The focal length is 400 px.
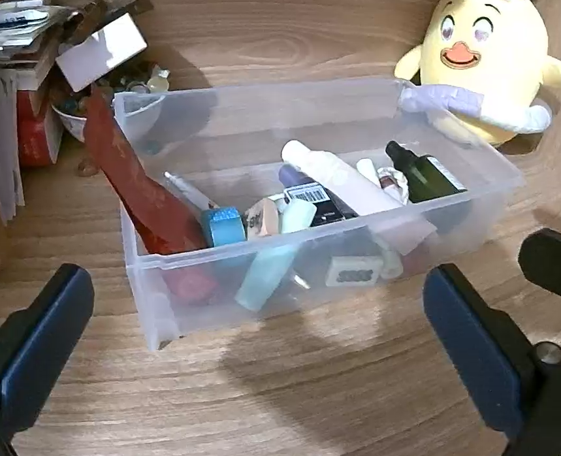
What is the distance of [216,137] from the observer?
0.313m

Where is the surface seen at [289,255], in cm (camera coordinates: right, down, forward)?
(0.4, 1.3, 19.2)

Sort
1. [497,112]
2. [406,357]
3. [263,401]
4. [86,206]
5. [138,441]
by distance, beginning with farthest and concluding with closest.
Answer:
1. [497,112]
2. [86,206]
3. [406,357]
4. [263,401]
5. [138,441]

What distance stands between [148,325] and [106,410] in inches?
2.15

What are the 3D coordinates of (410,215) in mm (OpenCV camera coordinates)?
(70, -5, 209)

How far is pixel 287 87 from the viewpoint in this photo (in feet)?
0.997

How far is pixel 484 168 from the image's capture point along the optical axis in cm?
27.8

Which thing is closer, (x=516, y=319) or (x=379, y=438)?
(x=379, y=438)

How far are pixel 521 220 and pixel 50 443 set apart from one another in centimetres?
39.4

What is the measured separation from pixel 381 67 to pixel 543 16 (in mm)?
219

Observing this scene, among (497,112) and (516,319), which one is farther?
(497,112)

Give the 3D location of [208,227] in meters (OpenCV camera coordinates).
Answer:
(-0.041, 0.000, 0.230)

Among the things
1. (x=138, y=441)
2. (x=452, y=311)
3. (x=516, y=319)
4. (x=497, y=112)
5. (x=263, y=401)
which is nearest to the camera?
(x=452, y=311)

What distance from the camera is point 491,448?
0.595 feet

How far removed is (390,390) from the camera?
0.210 meters

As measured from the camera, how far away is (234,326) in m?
0.232

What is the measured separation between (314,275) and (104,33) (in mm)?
241

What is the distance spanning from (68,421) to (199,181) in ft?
0.698

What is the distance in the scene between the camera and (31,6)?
0.240 m

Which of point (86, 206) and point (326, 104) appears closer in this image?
point (86, 206)

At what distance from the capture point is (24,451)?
0.152 metres

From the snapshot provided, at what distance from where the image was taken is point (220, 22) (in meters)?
0.357

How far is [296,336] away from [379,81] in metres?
0.231
